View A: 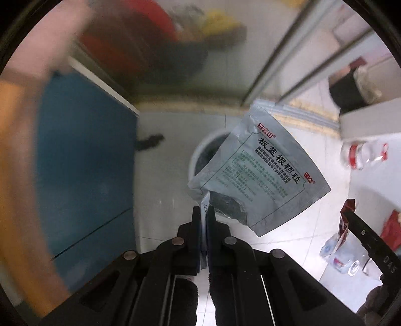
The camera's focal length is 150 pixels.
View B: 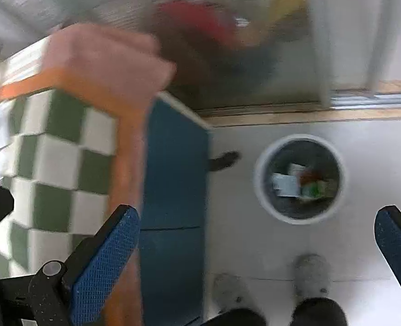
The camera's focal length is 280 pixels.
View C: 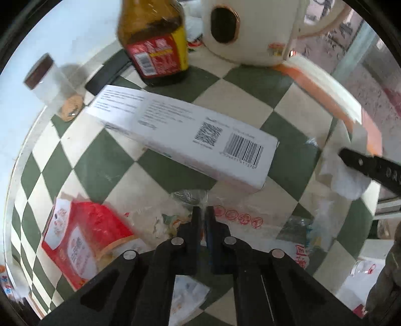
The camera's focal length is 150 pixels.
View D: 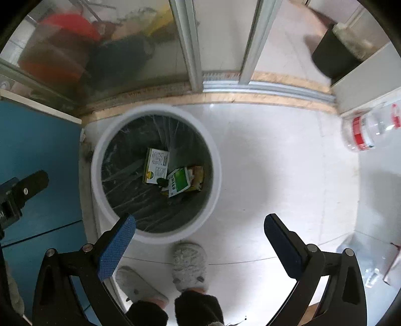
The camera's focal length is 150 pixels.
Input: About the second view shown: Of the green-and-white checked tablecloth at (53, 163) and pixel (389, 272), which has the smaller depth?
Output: green-and-white checked tablecloth at (53, 163)
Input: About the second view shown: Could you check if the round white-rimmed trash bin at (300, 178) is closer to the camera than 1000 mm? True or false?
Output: true
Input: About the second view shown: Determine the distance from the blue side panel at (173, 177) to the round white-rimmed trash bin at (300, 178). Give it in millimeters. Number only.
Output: 395
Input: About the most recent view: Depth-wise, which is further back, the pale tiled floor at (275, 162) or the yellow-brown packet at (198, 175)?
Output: pale tiled floor
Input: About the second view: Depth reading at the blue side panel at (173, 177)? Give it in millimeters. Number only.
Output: 792
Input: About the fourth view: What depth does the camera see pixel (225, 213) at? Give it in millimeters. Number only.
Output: 491
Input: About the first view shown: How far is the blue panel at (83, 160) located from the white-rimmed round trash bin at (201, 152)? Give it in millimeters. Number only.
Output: 273
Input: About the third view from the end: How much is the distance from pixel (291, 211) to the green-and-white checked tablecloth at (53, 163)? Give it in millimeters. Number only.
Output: 634
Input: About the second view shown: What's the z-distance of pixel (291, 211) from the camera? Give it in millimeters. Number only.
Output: 783
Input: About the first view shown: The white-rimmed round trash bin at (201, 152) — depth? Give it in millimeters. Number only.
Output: 376
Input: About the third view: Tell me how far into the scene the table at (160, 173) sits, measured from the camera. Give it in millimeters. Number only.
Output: 148
